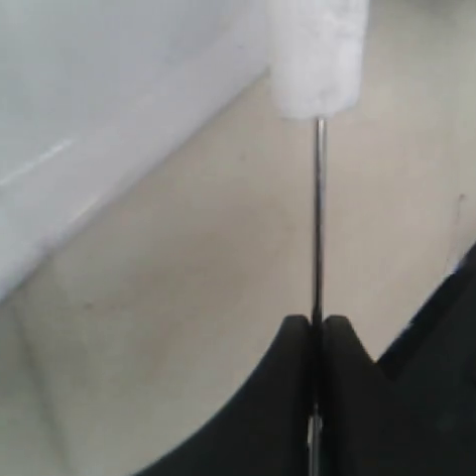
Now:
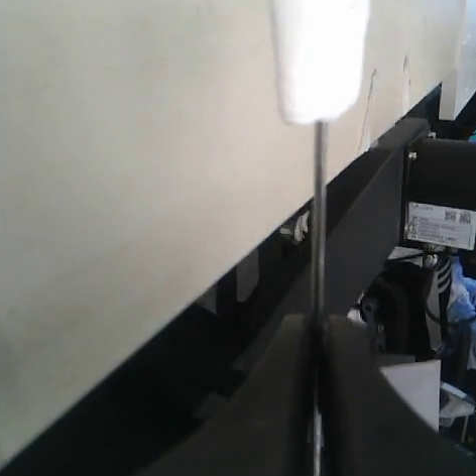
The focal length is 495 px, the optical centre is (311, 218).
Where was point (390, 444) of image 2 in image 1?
on the gripper
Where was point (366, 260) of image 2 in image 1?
[453, 374]
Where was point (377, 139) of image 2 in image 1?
[465, 256]
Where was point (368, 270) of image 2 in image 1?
[455, 383]
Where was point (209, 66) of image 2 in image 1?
[286, 288]
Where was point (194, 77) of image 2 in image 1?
[273, 305]
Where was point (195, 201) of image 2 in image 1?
hidden
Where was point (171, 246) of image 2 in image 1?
hidden
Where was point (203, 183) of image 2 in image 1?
hidden
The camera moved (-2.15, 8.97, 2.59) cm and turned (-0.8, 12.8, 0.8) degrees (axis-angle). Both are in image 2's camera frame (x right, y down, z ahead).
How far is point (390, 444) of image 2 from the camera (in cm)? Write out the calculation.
In image 1: it moves with the camera, so can't triangulate
Estimated depth ≈ 6.7 cm
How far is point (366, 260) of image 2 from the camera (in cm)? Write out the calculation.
In image 1: (453, 374)
Lens distortion: small
With the camera's turn undone = (453, 374) rotated by (0.8, -12.8, -0.8) degrees = (340, 360)
Shift in y = 360 - 260 = 100 px
Pixels from centre = 360 - 218 = 142 px
Depth = (focal length · move down - pixels from centre · move ahead) / shift = (495 · 8.97 - 142 · 2.59) / 100 = (4440.15 - 367.78) / 100 = 4072.37 / 100 = 40.7 cm
